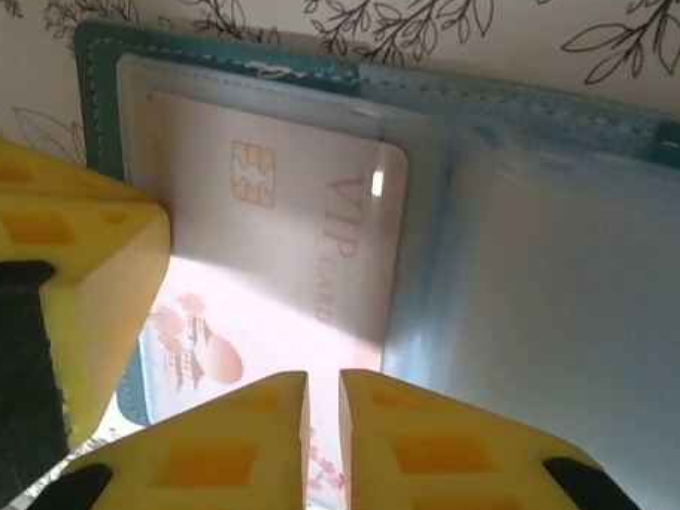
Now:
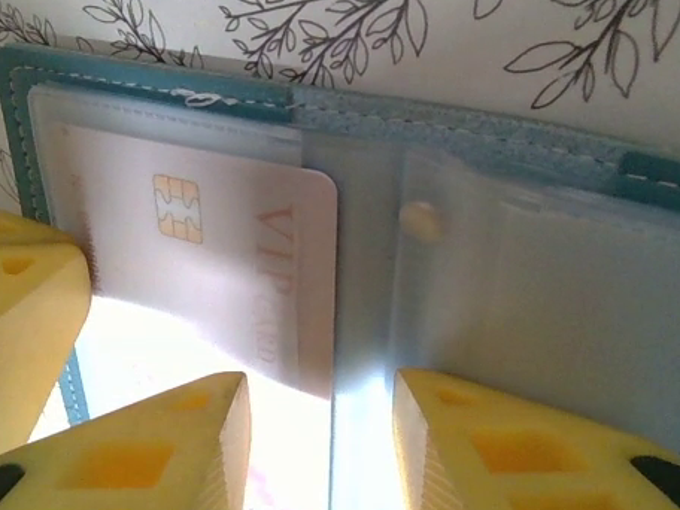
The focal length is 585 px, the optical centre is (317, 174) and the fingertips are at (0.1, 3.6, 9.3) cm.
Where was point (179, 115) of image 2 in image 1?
[258, 87]
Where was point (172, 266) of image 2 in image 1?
[243, 227]
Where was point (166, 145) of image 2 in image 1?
[246, 114]
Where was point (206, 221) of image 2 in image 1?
[279, 187]
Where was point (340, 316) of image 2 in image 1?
[397, 280]
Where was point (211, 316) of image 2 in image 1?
[275, 275]
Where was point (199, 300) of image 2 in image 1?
[265, 260]
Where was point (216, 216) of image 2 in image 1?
[289, 183]
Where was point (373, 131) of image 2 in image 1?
[432, 104]
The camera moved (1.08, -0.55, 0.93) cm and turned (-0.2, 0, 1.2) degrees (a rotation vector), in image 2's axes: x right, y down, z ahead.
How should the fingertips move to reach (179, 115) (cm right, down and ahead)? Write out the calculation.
Match in image 1: (258, 87)
Lens distortion: small
With the camera's turn undone = (258, 87) rotated by (0.2, 0, -1.2) degrees = (256, 86)
Parallax in x = 256 - 179 = 77 px
Pixels from centre = 256 - 317 = -61 px
Depth = (focal length * move right - pixels from centre * move ahead) / parallax = (585 * 1.08 - (-61) * 0.93) / 77 = (631.8 - (-56.73)) / 77 = 688.53 / 77 = 8.9 cm
Right of the camera = (x - centre x) * depth / focal length = (179 - 317) * 8.9 / 585 = -2.1 cm
Down from the camera = (y - centre y) * depth / focal length = (115 - 174) * 8.9 / 585 = -0.9 cm
Offset = (right, down, depth) - fingertips = (-2.1, -0.9, 8.9) - (0.1, 3.6, 9.3) = (-2.2, -4.5, -0.4) cm
Between the fingers? no
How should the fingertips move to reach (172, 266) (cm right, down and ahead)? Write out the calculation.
Match in image 1: (243, 227)
Lens distortion: small
With the camera's turn undone = (243, 227) rotated by (0.2, 0, -1.2) degrees = (244, 226)
Parallax in x = 244 - 172 = 72 px
Pixels from centre = 244 - 317 = -73 px
Depth = (focal length * move right - pixels from centre * move ahead) / parallax = (585 * 1.08 - (-73) * 0.93) / 72 = (631.8 - (-67.89)) / 72 = 699.69 / 72 = 9.7 cm
Right of the camera = (x - centre x) * depth / focal length = (172 - 317) * 9.7 / 585 = -2.4 cm
Down from the camera = (y - centre y) * depth / focal length = (266 - 174) * 9.7 / 585 = 1.5 cm
Offset = (right, down, depth) - fingertips = (-2.4, 1.5, 9.7) - (0.1, 3.6, 9.3) = (-2.5, -2.1, 0.4) cm
Between the fingers? maybe
